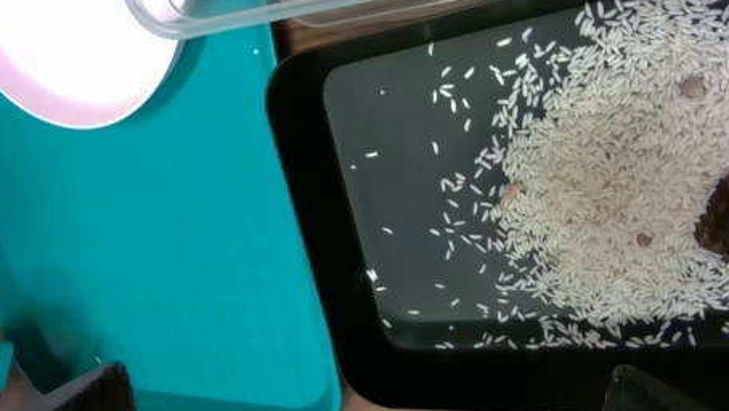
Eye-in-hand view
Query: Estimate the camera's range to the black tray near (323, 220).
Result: 27.8 centimetres.
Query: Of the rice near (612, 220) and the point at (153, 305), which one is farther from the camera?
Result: The point at (153, 305).
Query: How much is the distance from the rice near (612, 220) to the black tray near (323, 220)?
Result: 14.2 centimetres.
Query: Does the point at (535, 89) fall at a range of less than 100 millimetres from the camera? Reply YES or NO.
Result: NO.
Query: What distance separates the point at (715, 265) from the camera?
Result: 23.0 centimetres.
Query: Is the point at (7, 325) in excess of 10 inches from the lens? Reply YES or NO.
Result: YES.
